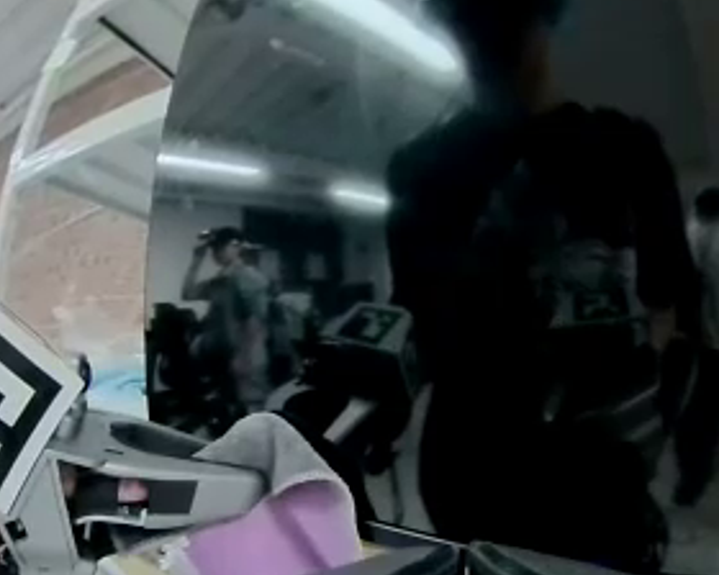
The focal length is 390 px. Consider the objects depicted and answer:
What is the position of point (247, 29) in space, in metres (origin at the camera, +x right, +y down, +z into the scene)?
(-0.106, -0.227, 0.332)

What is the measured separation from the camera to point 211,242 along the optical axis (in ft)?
1.04

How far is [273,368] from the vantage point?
266 millimetres

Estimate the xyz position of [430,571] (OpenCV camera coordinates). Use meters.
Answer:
(0.014, 0.069, 0.080)

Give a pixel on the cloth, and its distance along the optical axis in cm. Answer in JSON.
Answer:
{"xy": [268, 517], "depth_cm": 21.9}

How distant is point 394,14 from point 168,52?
3.358 ft

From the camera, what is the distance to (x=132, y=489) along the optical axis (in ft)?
0.58

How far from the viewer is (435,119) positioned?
209 mm

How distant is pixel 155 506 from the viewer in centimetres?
17.9

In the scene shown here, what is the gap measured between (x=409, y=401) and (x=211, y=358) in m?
0.18

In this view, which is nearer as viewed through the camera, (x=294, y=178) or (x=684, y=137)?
(x=684, y=137)

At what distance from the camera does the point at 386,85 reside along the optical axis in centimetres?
23.2

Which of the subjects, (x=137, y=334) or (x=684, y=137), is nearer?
(x=684, y=137)

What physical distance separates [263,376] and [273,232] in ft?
0.32

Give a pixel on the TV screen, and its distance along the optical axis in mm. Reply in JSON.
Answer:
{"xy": [663, 155], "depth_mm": 134}

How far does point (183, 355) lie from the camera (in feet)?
1.09

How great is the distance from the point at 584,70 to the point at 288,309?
216mm

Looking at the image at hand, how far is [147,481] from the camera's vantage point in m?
0.18

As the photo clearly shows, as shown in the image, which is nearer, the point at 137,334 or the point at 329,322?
the point at 329,322
